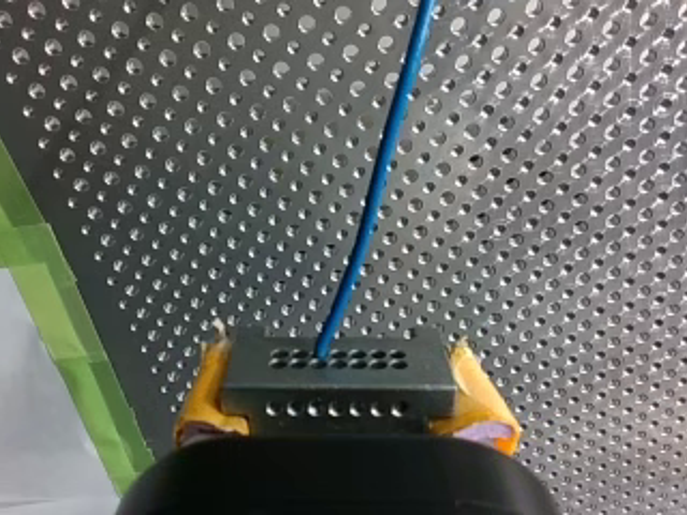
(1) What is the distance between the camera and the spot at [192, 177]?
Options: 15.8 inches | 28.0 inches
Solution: 15.8 inches
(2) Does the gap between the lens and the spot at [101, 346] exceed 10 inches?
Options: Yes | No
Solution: Yes
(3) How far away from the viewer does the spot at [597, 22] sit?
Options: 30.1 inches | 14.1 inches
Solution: 14.1 inches
